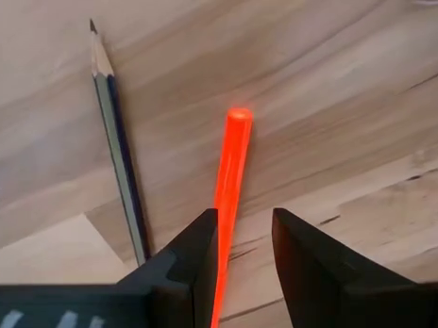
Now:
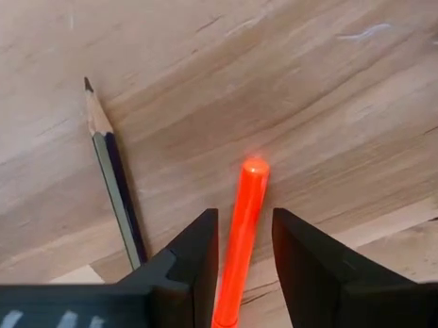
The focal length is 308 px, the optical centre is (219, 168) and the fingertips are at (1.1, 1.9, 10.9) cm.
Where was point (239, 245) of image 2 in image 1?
[228, 194]
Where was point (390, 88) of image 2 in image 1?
[374, 44]
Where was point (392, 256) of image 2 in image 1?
[372, 215]
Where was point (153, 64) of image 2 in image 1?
[155, 10]
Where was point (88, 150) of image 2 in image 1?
[89, 94]
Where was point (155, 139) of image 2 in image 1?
[153, 86]
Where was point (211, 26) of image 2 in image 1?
out of view
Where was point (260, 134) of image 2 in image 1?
[251, 85]
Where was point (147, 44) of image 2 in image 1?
out of view
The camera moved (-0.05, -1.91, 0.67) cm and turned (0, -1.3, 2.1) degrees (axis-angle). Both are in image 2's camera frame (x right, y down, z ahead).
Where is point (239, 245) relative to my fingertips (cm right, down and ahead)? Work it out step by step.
In image 1: (228, 194)
Lens distortion: small
Corrected for the turn = (228, 194) rotated by (0, 1.3, -2.1) degrees = (236, 194)
Shift in y = 194 − 245 = -51 px
Pixels from centre = 194 − 168 = 26 px
Depth = (focal length × move down − pixels from centre × move ahead) ÷ shift = (308 × (-1.91) − 26 × 0.67) ÷ (-51) = (-588.28 − 17.42) ÷ (-51) = -605.7 ÷ (-51) = 11.9 cm
Right of the camera = (x − centre x) × depth ÷ focal length = (239 − 219) × 11.9 ÷ 308 = 0.8 cm
Down from the camera = (y − centre y) × depth ÷ focal length = (245 − 168) × 11.9 ÷ 308 = 3.0 cm
Offset = (right, down, depth) − fingertips = (0.8, 3.0, 11.9) − (1.1, 1.9, 10.9) = (-0.3, 1.1, 1.0) cm
If I closed now, would that point be between the fingertips? maybe
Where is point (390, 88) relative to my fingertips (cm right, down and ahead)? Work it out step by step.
In image 1: (374, 44)
Lens distortion: small
Corrected for the turn = (374, 44) rotated by (0, 1.3, -2.1) degrees = (378, 37)
Shift in y = 37 − 88 = -51 px
Pixels from centre = 37 − 168 = -131 px
Depth = (focal length × move down − pixels from centre × move ahead) ÷ shift = (308 × (-1.91) − (-131) × 0.67) ÷ (-51) = (-588.28 − (-87.77)) ÷ (-51) = -500.51 ÷ (-51) = 9.8 cm
Right of the camera = (x − centre x) × depth ÷ focal length = (390 − 219) × 9.8 ÷ 308 = 5.4 cm
Down from the camera = (y − centre y) × depth ÷ focal length = (88 − 168) × 9.8 ÷ 308 = -2.5 cm
Offset = (right, down, depth) − fingertips = (5.4, -2.5, 9.8) − (1.1, 1.9, 10.9) = (4.3, -4.4, -1.1) cm
If I closed now, would that point be between the fingertips? no
